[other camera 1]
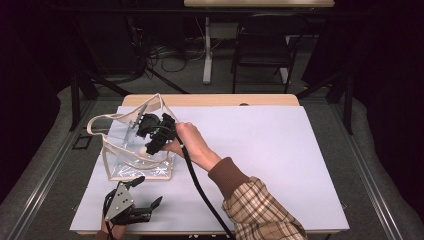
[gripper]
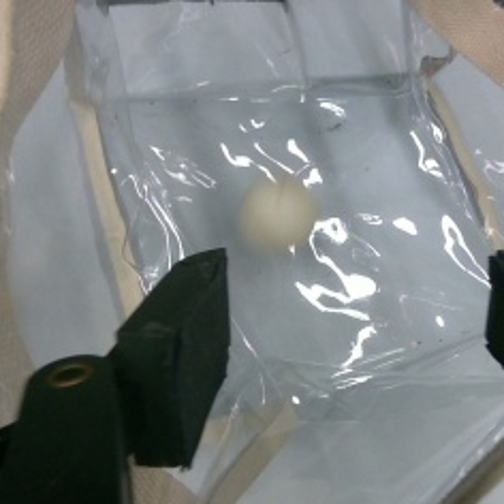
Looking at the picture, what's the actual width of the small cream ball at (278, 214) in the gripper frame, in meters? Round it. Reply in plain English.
That'd be about 0.05 m.
